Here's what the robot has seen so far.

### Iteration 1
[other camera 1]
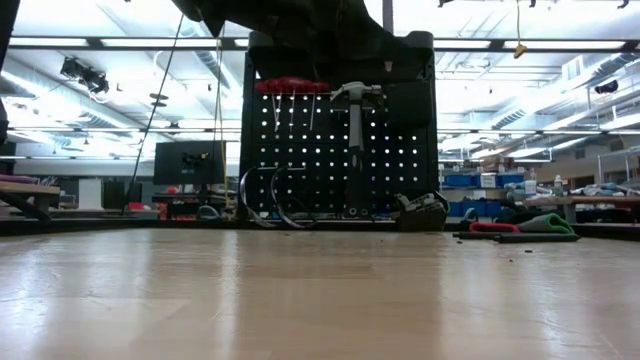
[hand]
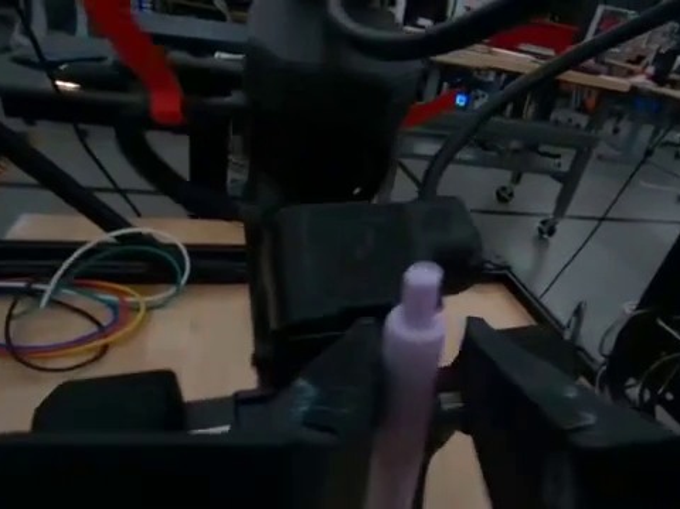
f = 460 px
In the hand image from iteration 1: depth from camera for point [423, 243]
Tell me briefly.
Roughly 143 millimeters from the viewpoint.
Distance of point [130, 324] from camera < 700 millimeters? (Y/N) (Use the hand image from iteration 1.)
Y

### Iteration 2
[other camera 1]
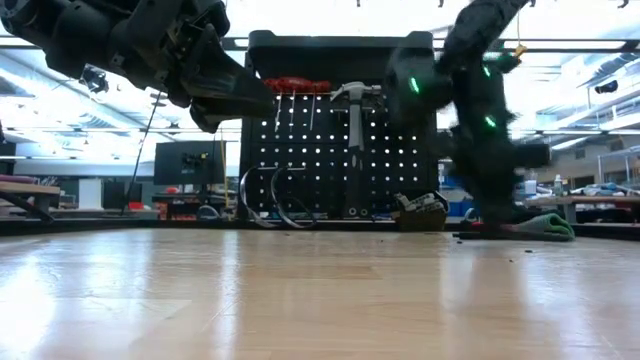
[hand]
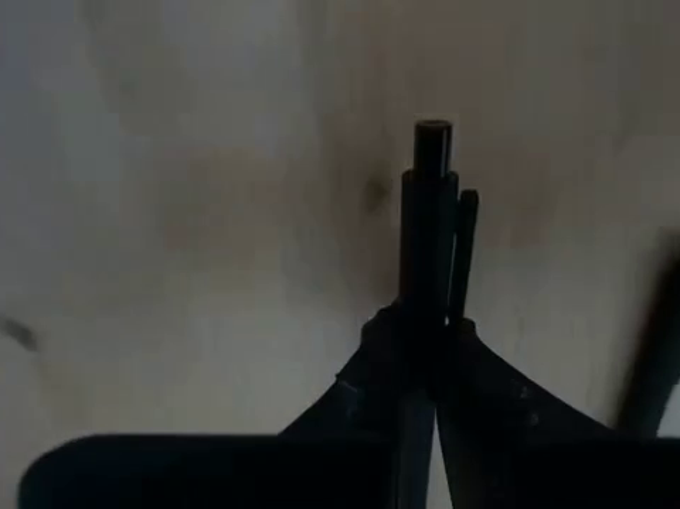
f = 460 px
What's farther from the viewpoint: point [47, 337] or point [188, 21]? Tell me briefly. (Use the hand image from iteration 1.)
My answer is point [188, 21].
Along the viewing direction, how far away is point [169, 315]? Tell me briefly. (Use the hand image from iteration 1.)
Roughly 565 millimeters from the viewpoint.
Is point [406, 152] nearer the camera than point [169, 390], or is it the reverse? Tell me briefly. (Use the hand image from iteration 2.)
Pretty sure it's point [406, 152].
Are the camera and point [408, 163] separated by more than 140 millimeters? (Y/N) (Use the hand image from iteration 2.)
N
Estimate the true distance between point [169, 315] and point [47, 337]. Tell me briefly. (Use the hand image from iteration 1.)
approx 122 millimeters
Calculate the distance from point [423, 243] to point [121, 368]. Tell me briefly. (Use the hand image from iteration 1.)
I'd say 439 millimeters.
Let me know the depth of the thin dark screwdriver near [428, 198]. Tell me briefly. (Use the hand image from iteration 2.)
Approximately 82 millimeters.
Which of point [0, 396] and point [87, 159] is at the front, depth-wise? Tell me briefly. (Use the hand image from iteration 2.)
Going with point [87, 159].
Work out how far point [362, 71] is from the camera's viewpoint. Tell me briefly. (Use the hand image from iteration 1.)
Roughly 156 millimeters.
